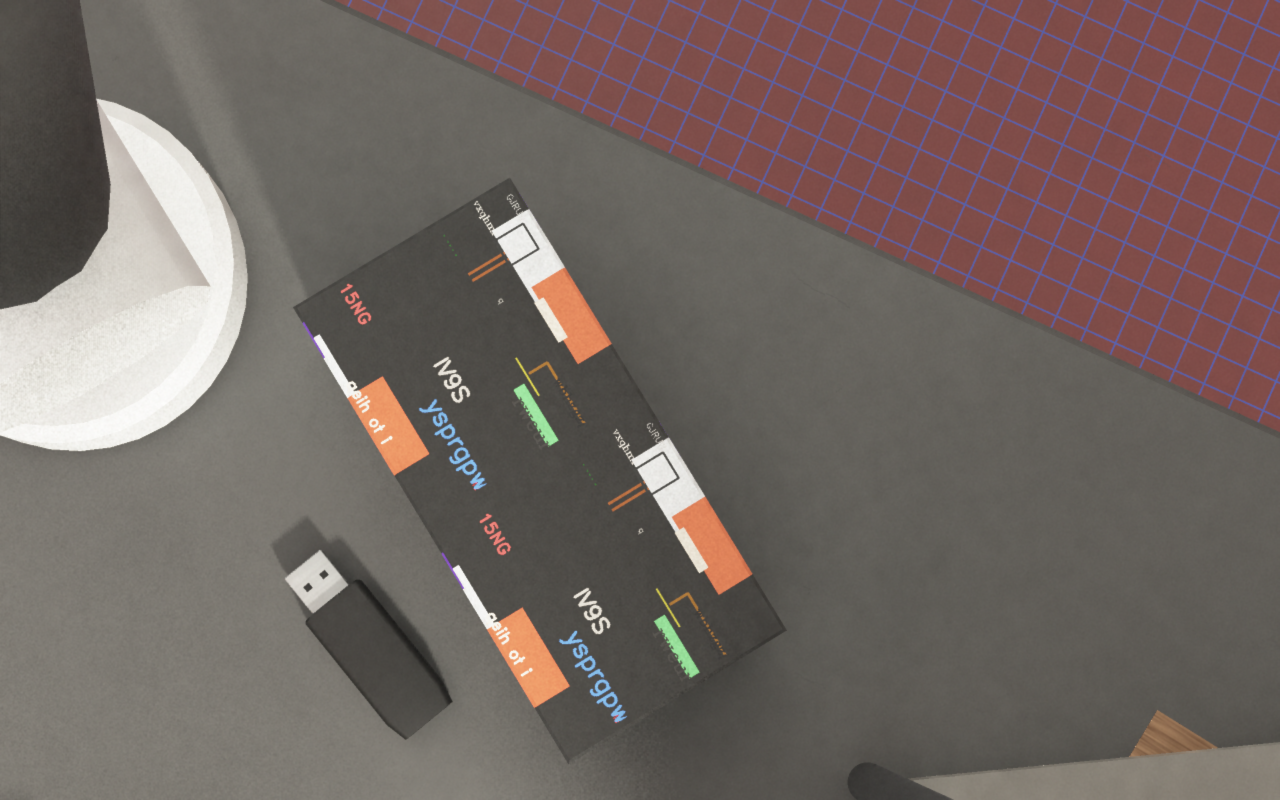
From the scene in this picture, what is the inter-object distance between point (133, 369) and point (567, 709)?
0.14 meters

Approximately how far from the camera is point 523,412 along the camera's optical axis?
62.3cm

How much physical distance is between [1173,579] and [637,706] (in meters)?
0.17

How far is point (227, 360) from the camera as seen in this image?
27.67 inches

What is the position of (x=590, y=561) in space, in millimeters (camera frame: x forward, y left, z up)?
(620, 11, -37)

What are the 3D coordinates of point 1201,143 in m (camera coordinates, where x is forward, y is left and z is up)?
(1.551, -0.325, 0.148)

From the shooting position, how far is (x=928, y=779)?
687mm

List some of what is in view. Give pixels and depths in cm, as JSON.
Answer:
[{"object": "plug", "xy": [369, 646], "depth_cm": 68.8}]

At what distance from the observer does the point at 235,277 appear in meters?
0.68

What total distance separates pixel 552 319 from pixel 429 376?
0.03 metres

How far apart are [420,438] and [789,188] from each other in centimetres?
94.2

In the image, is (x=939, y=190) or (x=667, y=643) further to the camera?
(x=939, y=190)

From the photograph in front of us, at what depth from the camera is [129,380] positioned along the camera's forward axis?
667 mm

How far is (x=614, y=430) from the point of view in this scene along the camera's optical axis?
623 mm

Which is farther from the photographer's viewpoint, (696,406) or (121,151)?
(696,406)

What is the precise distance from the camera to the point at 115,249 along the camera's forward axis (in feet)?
1.91

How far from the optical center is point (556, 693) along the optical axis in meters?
0.62

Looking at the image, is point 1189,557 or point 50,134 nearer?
point 50,134
